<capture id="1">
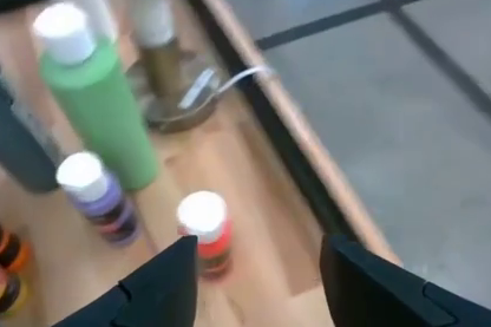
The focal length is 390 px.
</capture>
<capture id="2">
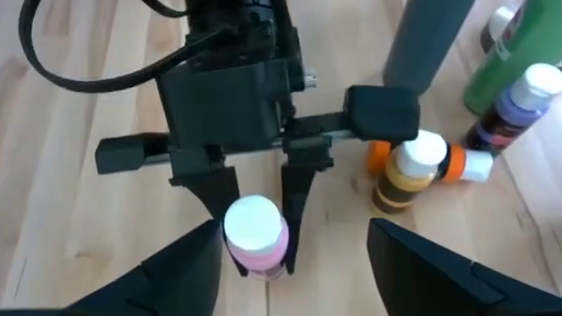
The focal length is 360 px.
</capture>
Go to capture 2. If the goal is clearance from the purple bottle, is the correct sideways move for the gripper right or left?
Left
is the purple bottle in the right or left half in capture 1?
Left
